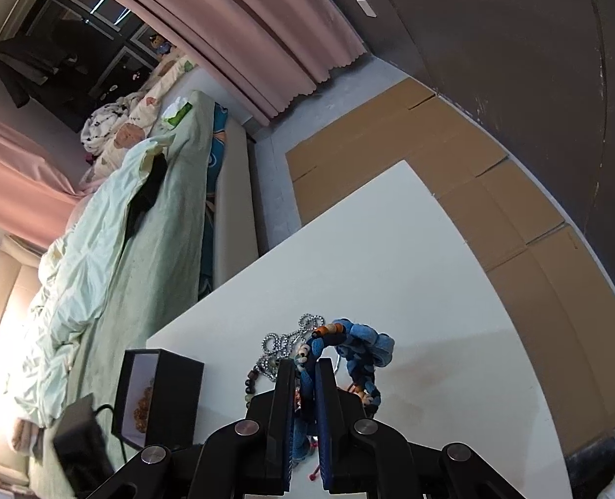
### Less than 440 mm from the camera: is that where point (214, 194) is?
no

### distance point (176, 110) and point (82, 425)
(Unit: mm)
1280 mm

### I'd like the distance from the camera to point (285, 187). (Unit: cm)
121.5 cm

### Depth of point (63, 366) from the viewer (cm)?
70.9 cm

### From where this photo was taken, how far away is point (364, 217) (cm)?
26.9 cm

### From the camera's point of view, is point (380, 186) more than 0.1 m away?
yes

